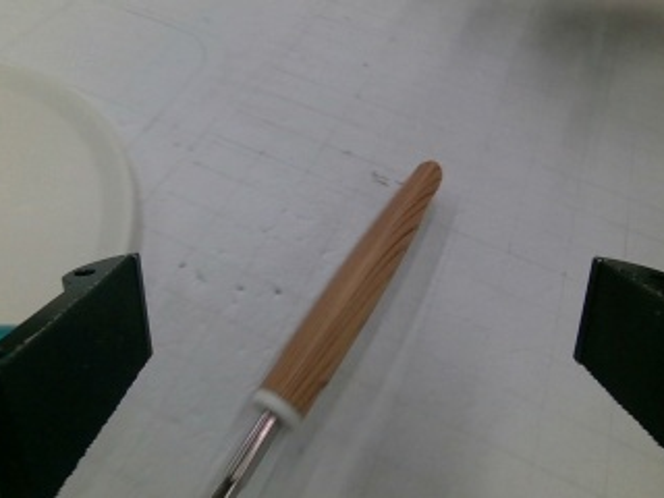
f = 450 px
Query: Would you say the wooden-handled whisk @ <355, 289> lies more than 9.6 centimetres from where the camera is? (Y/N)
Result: Y
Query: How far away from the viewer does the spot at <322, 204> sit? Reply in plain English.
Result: Around 19.8 centimetres.
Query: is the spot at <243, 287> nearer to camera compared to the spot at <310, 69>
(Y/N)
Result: Y
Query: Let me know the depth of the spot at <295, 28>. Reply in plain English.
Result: Somewhere near 26.7 centimetres.
